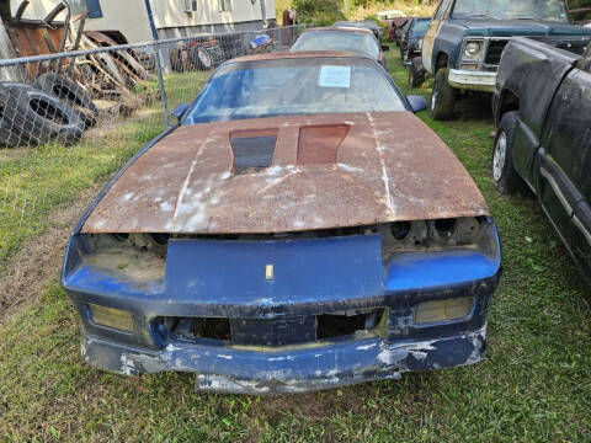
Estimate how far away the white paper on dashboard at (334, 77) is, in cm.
306.6
